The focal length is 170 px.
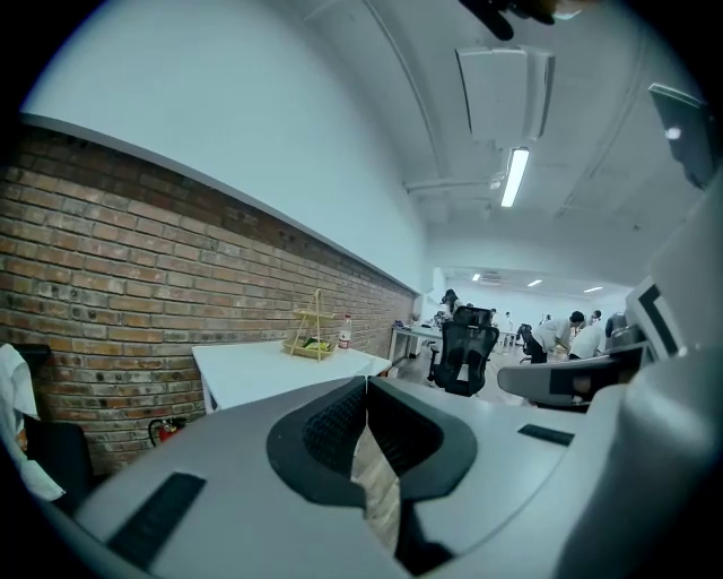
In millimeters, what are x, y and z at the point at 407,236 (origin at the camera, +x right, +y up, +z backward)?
(628, 801, -2338)

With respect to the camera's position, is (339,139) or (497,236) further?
(497,236)

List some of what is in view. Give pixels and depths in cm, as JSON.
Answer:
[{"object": "table", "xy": [259, 368], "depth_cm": 55.5}]

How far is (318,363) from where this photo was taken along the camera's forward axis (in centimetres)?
72.2

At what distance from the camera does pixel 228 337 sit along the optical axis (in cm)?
68.1

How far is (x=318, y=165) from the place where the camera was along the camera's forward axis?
870 mm

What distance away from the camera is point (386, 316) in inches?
90.18

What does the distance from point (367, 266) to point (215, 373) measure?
152.0cm

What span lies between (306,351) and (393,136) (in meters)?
2.46

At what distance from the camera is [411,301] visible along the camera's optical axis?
132.12 inches

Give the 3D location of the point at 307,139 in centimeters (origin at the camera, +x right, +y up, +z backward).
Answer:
(-31.9, 88.4, -76.4)

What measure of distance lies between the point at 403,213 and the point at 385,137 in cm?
96.3

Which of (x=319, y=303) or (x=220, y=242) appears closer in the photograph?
(x=220, y=242)

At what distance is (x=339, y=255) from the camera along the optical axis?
1.34 meters

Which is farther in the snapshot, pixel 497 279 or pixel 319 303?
pixel 497 279

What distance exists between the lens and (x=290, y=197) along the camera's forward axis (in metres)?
0.77

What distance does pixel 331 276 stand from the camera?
4.221 feet

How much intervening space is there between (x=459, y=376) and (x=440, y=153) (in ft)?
8.56
